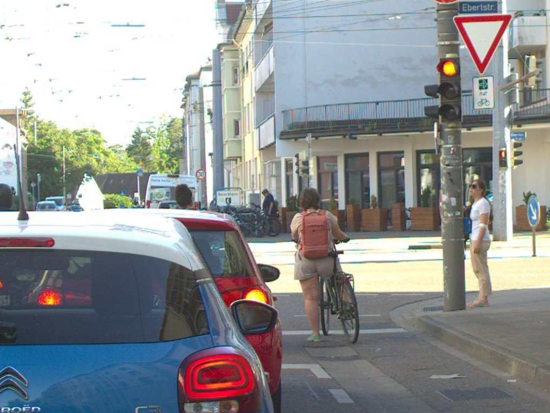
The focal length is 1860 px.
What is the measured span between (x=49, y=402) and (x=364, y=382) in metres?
10.7

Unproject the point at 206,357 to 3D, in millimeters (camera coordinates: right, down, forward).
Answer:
(-213, 469, 5799)

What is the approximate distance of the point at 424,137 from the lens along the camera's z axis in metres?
70.4

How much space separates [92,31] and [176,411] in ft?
133

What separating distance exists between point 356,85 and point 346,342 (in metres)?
54.1

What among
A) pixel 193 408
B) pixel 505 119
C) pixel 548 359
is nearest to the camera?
pixel 193 408

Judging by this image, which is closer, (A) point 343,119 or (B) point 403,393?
(B) point 403,393

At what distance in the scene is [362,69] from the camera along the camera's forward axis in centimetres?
7396

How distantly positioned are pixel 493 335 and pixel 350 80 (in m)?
55.5

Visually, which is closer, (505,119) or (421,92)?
(505,119)

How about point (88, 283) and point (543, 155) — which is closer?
point (88, 283)

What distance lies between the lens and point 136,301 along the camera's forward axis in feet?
19.3

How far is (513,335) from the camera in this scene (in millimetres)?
18661

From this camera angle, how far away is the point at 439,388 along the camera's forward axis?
603 inches

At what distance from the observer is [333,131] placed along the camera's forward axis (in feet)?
231

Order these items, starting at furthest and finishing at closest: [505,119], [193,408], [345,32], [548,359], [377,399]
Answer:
1. [345,32]
2. [505,119]
3. [548,359]
4. [377,399]
5. [193,408]

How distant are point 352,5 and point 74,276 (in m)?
68.7

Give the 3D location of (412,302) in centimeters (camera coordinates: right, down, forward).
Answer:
(194, 134, 2630)

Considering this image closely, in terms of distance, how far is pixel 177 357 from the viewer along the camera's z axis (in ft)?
18.8

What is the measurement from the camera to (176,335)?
5797mm

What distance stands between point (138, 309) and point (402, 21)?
6907cm

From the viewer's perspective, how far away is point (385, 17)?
243 feet

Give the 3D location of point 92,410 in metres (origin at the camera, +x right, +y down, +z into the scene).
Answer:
(-0.55, 0.61, 5.62)
